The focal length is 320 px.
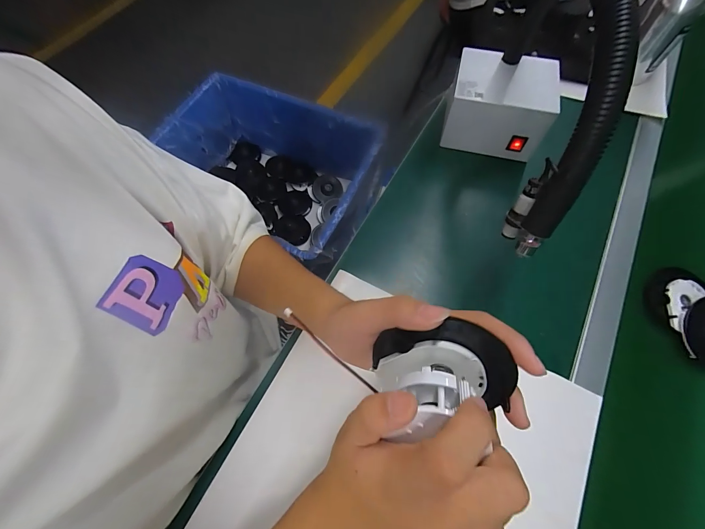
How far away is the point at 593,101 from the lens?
26.2 centimetres

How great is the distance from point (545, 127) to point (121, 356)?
0.60m

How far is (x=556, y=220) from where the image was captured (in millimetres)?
312

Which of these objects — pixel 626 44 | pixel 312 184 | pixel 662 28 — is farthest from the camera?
pixel 312 184

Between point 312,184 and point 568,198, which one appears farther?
point 312,184

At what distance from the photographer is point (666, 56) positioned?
23.04 inches

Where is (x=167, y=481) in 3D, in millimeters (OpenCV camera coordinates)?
(-158, 185, 272)

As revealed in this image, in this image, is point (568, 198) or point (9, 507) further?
point (568, 198)

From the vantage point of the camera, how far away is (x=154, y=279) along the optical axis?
0.24 meters

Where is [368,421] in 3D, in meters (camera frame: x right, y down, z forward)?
(0.009, 0.089, 0.181)

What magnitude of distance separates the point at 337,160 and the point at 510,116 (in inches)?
22.45

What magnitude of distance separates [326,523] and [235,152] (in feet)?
3.53

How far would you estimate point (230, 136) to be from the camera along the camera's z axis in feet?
3.41

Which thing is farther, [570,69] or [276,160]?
[276,160]

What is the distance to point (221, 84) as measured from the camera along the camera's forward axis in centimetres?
90.7

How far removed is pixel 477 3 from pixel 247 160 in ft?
3.05

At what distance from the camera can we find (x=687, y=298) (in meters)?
0.44

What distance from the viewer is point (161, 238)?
24.1cm

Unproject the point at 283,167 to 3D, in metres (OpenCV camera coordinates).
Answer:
(-0.222, -0.313, 1.029)

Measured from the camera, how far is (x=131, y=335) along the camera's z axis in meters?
0.22

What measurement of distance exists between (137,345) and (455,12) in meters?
1.48

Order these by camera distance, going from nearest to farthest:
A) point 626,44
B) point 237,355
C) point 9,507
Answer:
point 9,507, point 626,44, point 237,355

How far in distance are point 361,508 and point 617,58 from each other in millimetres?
370
